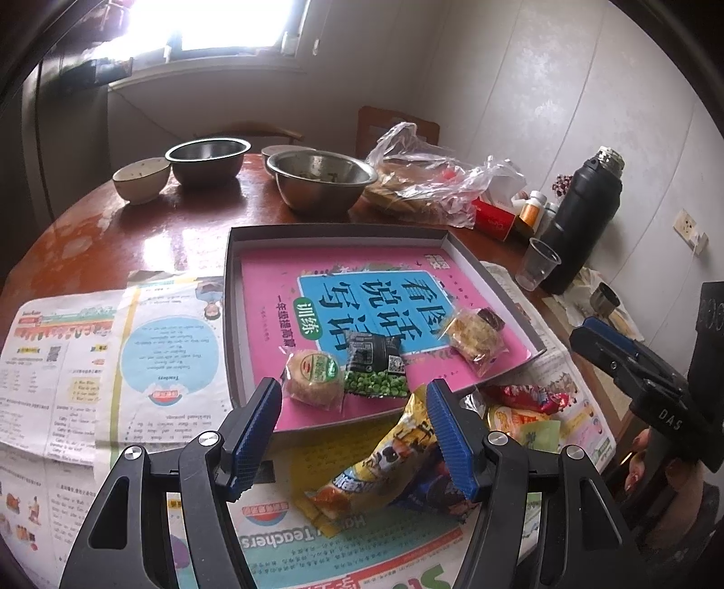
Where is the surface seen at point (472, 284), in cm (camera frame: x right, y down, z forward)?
(15.7, -3.5, 35.5)

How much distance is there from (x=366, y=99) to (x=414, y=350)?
4.507 feet

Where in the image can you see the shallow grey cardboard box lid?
(233, 290)

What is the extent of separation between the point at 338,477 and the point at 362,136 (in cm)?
125.5

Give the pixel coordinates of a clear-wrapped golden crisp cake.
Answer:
(475,338)

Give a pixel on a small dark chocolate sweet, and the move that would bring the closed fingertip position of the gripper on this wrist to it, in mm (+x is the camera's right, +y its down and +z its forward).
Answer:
[493, 319], offset (147, -26, 145)

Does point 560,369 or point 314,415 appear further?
point 560,369

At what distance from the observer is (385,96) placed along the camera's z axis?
111.4 centimetres

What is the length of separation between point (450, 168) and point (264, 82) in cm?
104.7

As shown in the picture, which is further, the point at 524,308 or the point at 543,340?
the point at 524,308

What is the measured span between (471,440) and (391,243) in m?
0.322

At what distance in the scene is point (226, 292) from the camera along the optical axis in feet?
0.713

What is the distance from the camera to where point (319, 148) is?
121.5cm

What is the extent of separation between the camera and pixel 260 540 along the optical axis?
12.5 cm

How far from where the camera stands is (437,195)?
0.385 metres

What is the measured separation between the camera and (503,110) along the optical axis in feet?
2.539

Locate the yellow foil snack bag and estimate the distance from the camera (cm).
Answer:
[385,462], 14.0 cm

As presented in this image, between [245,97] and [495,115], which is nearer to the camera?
[495,115]

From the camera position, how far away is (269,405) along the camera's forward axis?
0.101 m

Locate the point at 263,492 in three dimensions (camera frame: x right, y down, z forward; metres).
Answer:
(-0.061, 0.119, 0.149)

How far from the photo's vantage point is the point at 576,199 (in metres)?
0.329
